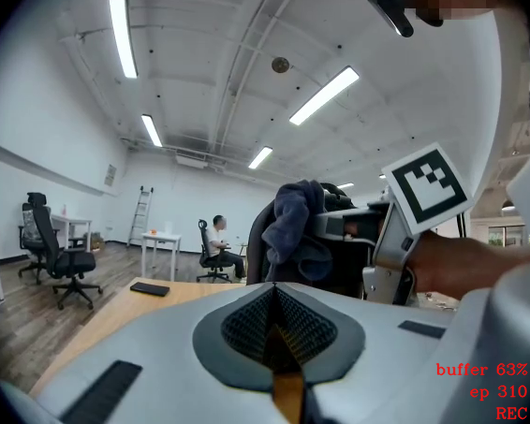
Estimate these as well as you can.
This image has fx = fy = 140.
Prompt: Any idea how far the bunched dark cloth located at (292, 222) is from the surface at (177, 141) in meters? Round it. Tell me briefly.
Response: Roughly 5.1 m.

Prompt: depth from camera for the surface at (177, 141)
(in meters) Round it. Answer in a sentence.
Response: I'd say 3.9 m.

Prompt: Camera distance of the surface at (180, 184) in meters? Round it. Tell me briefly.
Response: 4.2 m or so.

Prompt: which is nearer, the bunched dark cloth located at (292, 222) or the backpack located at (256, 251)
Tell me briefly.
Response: The bunched dark cloth.

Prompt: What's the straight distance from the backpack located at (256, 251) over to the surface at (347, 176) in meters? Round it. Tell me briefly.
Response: 6.2 m or so.

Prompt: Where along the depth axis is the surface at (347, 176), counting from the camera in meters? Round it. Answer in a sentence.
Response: The surface at (347, 176) sits about 5.2 m away.

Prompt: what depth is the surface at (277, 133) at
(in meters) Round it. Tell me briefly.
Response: 3.6 m or so.

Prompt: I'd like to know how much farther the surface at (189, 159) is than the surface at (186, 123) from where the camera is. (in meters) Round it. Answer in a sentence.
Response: Depth difference is 0.8 m.

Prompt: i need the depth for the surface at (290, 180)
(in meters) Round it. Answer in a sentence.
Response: The surface at (290, 180) sits about 5.6 m away.

